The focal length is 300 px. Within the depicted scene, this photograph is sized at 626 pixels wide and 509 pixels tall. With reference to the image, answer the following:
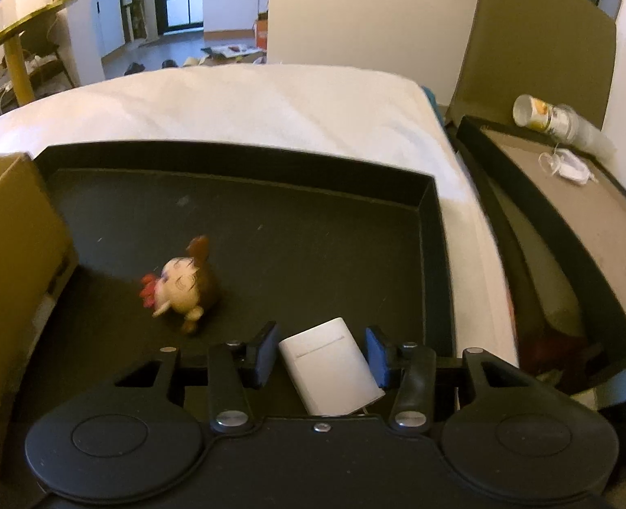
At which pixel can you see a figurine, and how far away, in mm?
(184, 279), 145 mm

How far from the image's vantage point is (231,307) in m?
0.168

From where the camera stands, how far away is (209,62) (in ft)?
3.770

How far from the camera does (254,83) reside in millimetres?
353

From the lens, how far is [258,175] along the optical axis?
230mm

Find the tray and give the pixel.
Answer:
[273, 161]

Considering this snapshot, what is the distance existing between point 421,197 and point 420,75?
129.5 centimetres

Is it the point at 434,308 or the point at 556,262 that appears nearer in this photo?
the point at 434,308

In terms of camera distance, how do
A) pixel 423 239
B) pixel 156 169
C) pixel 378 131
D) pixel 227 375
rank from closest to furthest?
pixel 227 375 < pixel 423 239 < pixel 156 169 < pixel 378 131

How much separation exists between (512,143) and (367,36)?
1.037 m

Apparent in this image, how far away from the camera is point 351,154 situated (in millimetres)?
257

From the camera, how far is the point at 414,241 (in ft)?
0.677

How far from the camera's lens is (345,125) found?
0.944 feet

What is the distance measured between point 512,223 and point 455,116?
0.265m

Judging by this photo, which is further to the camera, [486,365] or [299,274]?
[299,274]

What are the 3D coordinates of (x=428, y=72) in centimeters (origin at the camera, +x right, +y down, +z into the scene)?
(52.2, -84.2, 114.5)

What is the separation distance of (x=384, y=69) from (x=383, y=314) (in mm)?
1354

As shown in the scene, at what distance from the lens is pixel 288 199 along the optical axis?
0.223m

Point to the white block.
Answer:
[330,363]

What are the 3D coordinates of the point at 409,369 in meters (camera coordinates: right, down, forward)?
(0.026, 0.032, 0.077)
